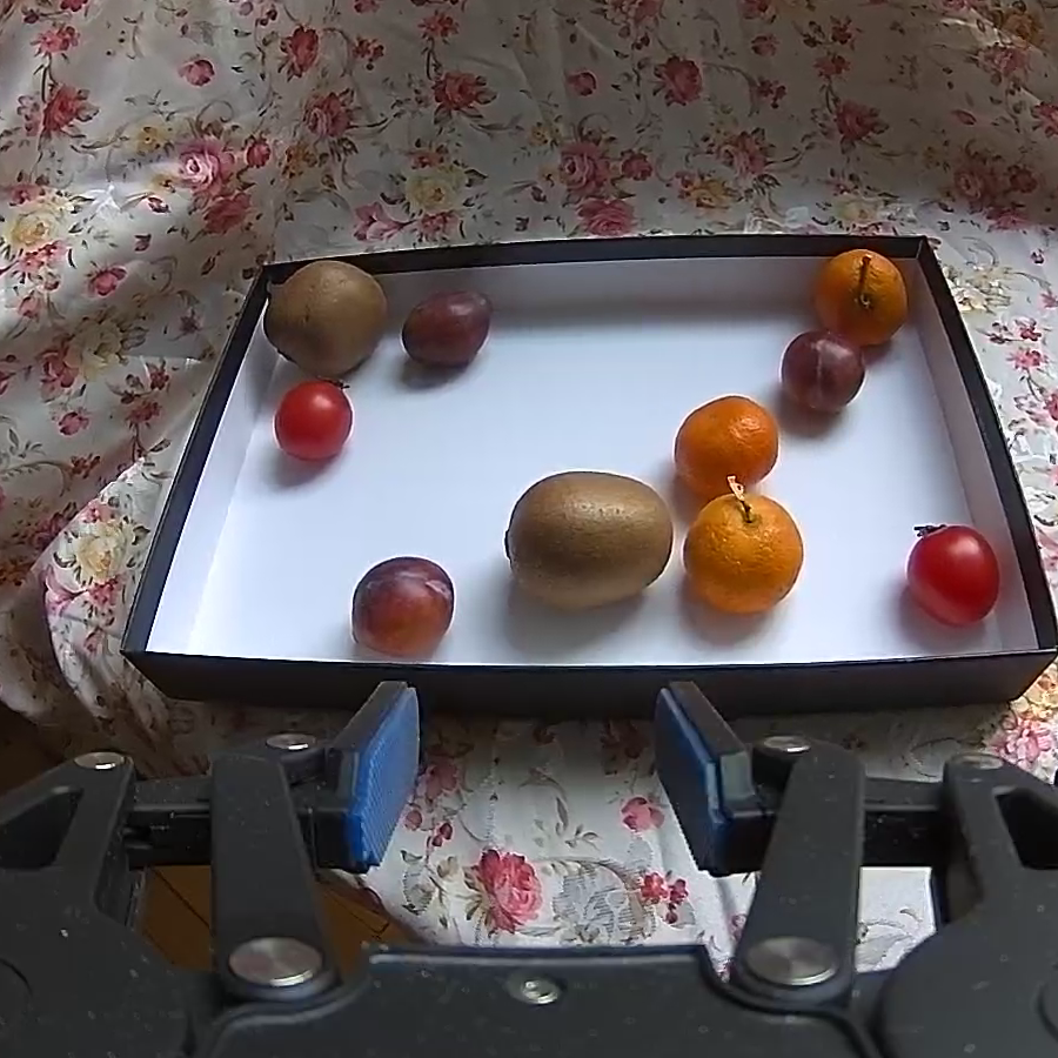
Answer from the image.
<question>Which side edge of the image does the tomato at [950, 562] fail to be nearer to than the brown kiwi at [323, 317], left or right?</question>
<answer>left</answer>
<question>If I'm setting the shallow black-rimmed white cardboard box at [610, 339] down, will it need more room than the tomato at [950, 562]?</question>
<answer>yes</answer>
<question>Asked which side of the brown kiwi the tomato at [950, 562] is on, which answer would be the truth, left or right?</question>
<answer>right</answer>
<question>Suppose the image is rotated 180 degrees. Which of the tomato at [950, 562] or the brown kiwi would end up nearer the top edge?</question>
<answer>the tomato</answer>
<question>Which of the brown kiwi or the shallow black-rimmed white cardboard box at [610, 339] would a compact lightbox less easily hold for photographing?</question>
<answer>the shallow black-rimmed white cardboard box</answer>
